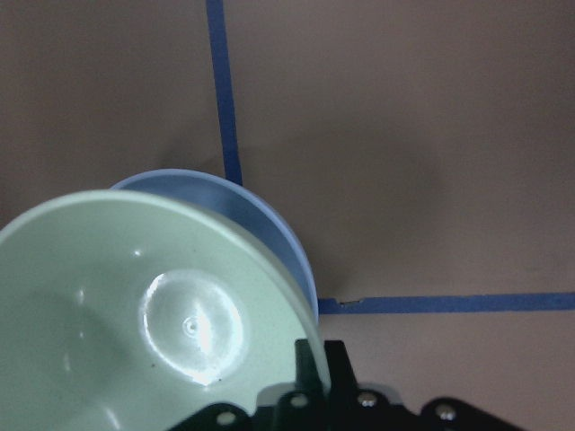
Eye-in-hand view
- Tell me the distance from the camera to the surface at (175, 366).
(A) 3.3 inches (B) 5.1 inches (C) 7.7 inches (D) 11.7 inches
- (C) 7.7 inches
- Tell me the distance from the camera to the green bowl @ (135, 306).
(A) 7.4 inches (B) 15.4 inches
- (A) 7.4 inches
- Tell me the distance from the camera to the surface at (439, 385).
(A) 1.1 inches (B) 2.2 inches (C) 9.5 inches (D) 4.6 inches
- (C) 9.5 inches
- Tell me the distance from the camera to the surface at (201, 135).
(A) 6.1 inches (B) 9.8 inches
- (B) 9.8 inches
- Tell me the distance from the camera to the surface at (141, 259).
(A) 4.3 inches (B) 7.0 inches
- (B) 7.0 inches
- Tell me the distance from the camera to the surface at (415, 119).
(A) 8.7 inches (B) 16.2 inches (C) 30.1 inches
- (A) 8.7 inches
